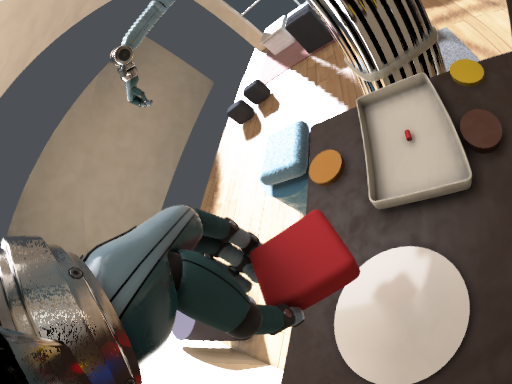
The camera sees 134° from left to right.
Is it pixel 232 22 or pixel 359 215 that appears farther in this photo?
pixel 232 22

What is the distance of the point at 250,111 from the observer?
104.76 inches

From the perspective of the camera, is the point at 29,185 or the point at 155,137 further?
the point at 155,137

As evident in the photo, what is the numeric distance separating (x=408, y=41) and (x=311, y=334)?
0.768 metres

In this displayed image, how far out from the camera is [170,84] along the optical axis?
4.775m

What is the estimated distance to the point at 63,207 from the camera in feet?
9.012

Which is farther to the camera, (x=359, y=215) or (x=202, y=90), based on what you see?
(x=202, y=90)

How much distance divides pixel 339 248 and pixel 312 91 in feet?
7.308

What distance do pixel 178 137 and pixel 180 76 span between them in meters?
1.855

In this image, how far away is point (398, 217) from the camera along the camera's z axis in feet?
0.846

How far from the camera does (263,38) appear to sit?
3026 mm

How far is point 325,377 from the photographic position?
220 mm

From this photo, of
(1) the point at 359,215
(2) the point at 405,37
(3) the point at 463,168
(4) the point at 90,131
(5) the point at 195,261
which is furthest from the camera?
(4) the point at 90,131

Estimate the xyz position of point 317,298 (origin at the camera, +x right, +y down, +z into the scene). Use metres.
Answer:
(0.038, 0.066, 0.121)

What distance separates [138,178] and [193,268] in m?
4.450

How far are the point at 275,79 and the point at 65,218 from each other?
13.335 ft

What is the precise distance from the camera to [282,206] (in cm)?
166.3

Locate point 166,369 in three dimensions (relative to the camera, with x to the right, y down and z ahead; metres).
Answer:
(-0.419, 0.830, 0.731)

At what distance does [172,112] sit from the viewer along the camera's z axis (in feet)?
15.410

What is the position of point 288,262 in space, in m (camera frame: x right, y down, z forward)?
(0.020, 0.043, 0.129)

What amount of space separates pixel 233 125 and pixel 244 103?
543 mm

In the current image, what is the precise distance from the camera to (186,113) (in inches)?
195.70

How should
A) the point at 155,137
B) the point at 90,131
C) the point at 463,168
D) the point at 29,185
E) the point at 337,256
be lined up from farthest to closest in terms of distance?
the point at 155,137, the point at 90,131, the point at 29,185, the point at 463,168, the point at 337,256
